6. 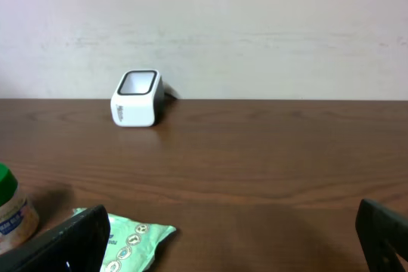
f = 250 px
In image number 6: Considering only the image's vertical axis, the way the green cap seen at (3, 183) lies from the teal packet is up.
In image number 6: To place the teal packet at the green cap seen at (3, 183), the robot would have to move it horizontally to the left in the image.
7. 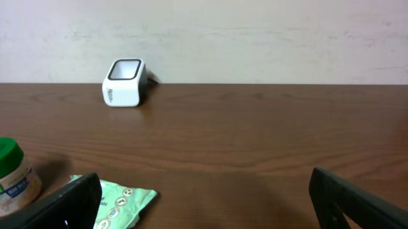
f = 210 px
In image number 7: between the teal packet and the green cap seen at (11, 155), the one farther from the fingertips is the green cap.
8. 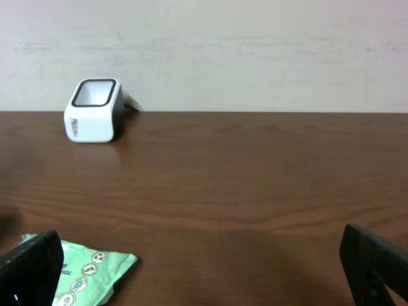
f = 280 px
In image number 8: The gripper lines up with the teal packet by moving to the left.
